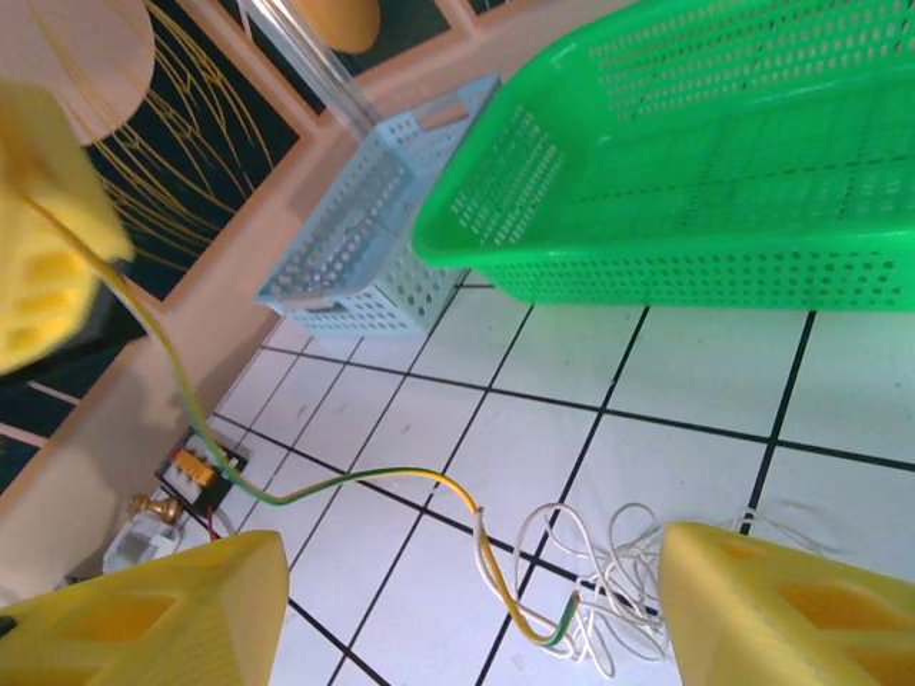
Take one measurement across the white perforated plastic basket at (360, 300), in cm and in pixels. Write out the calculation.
True size ≈ 30.7 cm
Edge pixels: (328, 335), (498, 84)
Apparent size = √((498 - 328)² + (335 - 84)²) = 303 px
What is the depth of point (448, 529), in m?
0.370
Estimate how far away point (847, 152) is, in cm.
35.4
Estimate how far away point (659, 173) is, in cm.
45.1
